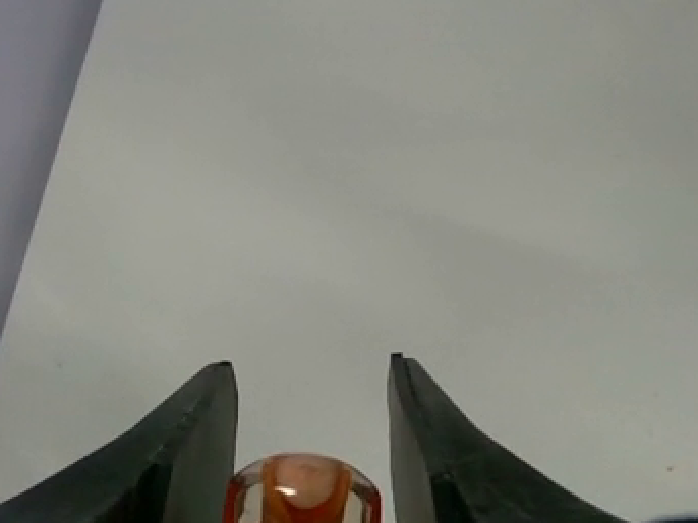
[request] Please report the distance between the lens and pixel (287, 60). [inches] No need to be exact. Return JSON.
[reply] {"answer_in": 18}
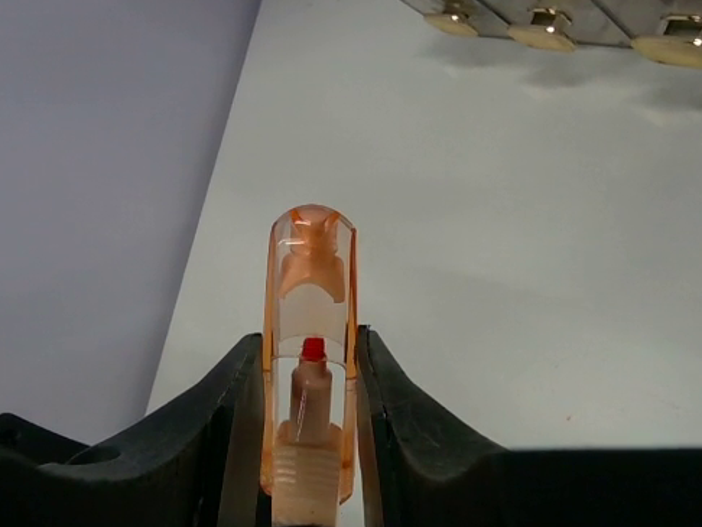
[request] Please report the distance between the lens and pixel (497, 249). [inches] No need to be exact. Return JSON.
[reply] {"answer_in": 14}
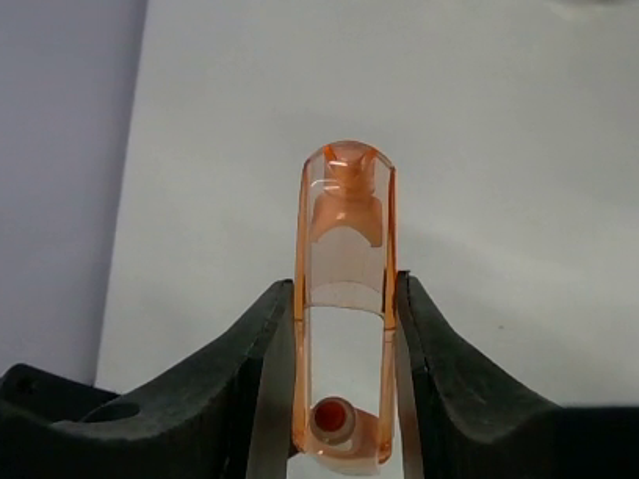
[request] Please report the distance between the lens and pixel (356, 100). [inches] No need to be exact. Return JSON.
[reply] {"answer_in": 16}
